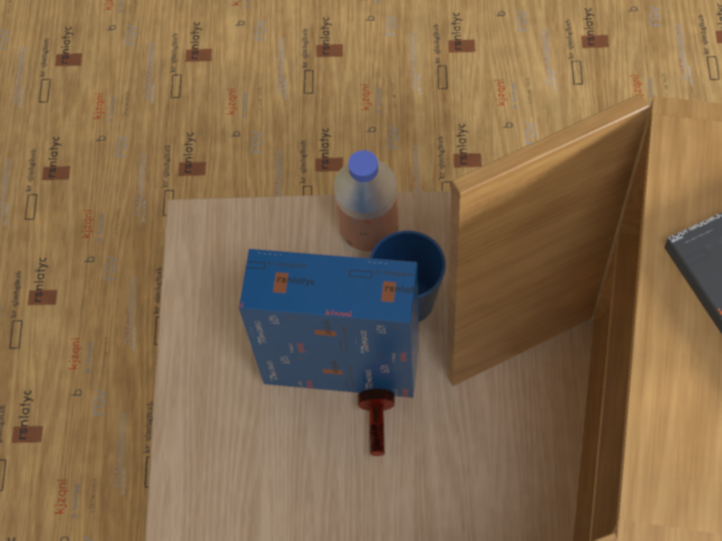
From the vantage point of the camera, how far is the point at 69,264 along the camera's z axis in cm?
224.5

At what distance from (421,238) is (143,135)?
1.13 meters

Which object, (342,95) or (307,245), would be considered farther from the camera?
(342,95)

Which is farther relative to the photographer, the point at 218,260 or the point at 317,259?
the point at 218,260

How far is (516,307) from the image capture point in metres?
1.25

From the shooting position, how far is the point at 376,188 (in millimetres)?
1324

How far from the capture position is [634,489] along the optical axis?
0.88 meters

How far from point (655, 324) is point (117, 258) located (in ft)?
4.80

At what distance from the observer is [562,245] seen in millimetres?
1167

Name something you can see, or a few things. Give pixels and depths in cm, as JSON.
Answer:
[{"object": "bottle", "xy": [365, 203], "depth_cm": 132.8}]

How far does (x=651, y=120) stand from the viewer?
3.306 ft

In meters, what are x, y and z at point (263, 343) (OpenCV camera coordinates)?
(-0.095, 0.071, 1.261)

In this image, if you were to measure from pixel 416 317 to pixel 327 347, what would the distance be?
0.10 metres

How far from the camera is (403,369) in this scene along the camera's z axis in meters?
1.28

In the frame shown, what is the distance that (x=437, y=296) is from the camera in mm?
1403

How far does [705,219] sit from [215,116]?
151.4 cm

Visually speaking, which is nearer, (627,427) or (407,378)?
(627,427)

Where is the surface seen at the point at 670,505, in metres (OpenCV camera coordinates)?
(0.208, 0.158, 0.870)
